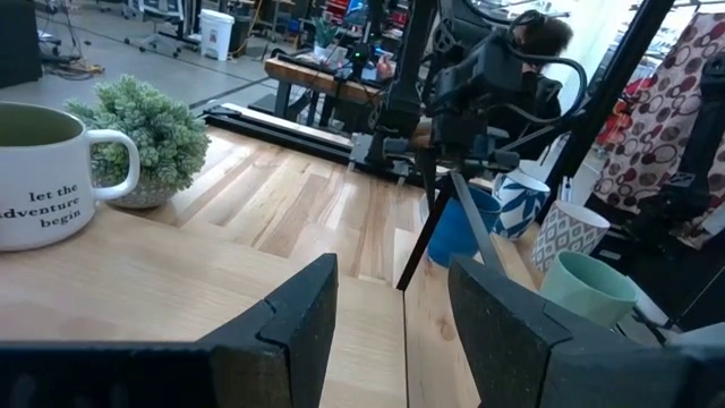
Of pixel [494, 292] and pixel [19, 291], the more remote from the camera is pixel [19, 291].
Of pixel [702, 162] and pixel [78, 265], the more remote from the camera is pixel [702, 162].
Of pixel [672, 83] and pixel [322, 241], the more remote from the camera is pixel [672, 83].
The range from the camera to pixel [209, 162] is 0.61 metres.
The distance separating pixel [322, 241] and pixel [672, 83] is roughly 2.85 metres.
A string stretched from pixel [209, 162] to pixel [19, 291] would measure 0.38 metres.
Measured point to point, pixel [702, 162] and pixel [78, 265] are 0.97 metres apart.
